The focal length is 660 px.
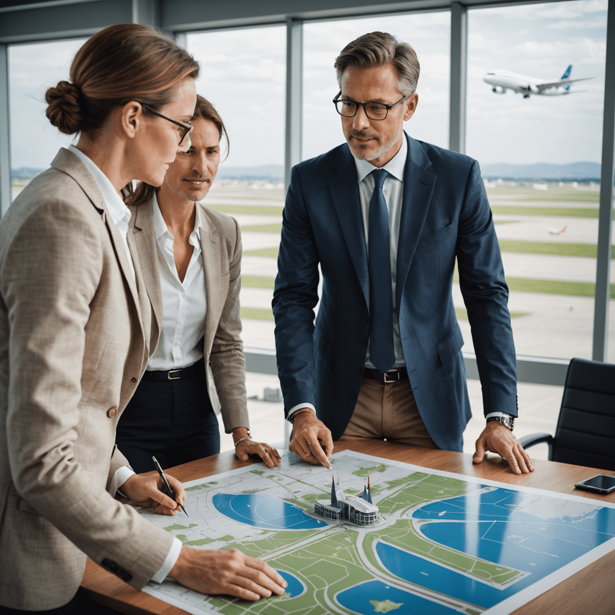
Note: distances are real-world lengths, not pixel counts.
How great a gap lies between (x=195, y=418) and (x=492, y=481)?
0.99m

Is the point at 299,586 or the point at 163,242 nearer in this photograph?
the point at 299,586

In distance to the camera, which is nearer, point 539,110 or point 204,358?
point 204,358

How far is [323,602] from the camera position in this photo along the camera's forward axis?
3.98ft

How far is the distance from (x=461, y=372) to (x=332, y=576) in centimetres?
117

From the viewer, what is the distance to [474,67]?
147 inches

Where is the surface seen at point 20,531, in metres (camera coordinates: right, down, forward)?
(-0.52, 0.41, 1.20)

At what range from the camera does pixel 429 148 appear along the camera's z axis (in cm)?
239

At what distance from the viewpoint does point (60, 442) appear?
109 centimetres

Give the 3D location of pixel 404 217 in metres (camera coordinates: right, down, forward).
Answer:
(0.33, -0.31, 2.26)

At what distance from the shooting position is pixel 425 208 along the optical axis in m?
2.26

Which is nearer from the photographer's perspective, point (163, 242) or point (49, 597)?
point (49, 597)

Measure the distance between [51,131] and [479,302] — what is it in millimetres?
4195

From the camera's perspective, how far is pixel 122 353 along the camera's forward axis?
1.27 meters

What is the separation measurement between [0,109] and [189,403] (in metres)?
4.25

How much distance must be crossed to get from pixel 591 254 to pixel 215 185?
8.56 ft

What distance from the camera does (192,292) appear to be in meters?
2.20

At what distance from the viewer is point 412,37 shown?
3891 millimetres

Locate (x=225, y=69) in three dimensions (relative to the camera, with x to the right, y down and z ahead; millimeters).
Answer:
(-564, -1635, 4531)

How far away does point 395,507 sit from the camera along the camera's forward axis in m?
1.65

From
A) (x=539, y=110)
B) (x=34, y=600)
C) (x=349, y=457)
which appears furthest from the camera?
(x=539, y=110)

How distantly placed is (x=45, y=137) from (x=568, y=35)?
3.95m

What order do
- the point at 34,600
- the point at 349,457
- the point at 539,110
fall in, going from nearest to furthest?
the point at 34,600 < the point at 349,457 < the point at 539,110
